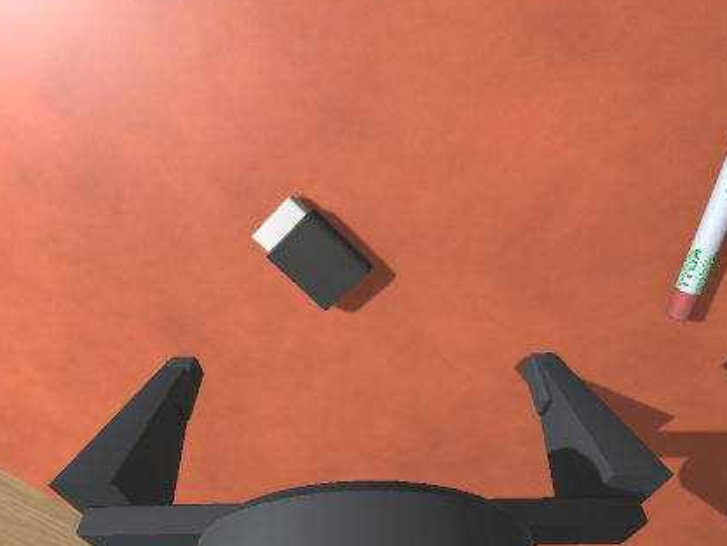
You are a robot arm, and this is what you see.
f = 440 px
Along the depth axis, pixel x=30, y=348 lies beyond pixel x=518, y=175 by seven centimetres.
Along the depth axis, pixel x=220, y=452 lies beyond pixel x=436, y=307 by six centimetres.
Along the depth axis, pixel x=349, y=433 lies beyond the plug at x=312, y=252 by six centimetres.
